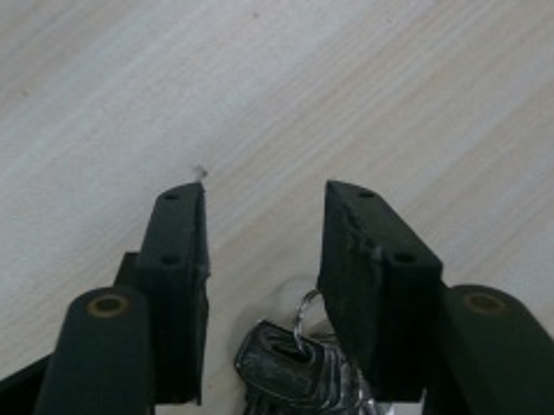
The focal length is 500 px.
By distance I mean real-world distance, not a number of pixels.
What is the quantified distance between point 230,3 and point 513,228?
0.364 feet

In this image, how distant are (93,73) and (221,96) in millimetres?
40

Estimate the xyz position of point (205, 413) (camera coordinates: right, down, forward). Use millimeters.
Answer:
(-21, 60, 147)

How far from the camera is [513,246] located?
0.526 ft

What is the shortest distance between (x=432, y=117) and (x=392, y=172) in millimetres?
22

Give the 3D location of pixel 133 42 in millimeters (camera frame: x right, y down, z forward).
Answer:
(-45, -51, 150)

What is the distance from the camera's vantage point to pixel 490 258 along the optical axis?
0.159m

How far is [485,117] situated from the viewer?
0.530 feet

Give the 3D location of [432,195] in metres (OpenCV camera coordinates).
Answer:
(0.047, -0.004, 0.158)

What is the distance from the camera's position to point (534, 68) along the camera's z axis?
16.4 centimetres

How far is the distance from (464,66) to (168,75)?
3.64 inches

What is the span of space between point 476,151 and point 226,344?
96 millimetres

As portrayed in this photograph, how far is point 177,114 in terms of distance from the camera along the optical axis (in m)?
0.151

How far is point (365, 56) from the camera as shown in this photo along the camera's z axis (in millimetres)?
158

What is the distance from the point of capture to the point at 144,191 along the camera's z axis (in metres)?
0.148

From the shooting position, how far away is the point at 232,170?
0.152m

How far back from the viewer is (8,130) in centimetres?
14.5

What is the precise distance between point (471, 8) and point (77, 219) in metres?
0.139
